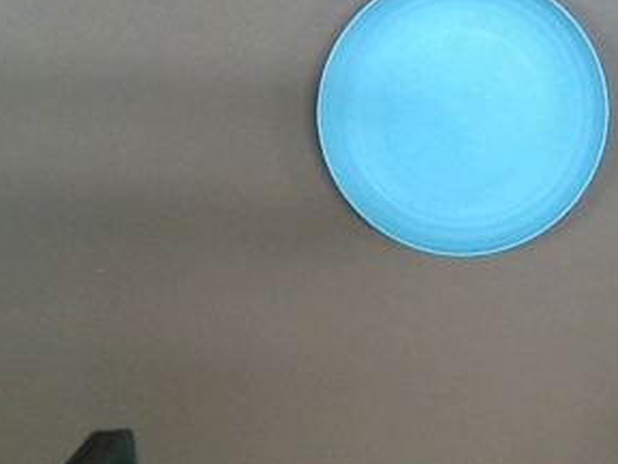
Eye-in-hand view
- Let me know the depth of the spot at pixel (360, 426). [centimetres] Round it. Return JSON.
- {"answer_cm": 66}
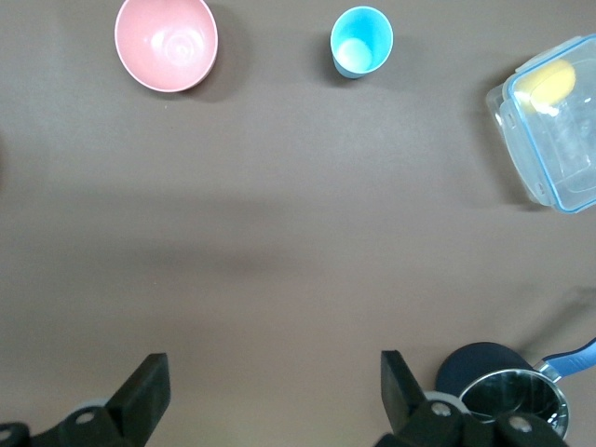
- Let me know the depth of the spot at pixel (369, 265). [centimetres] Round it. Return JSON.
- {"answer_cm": 57}
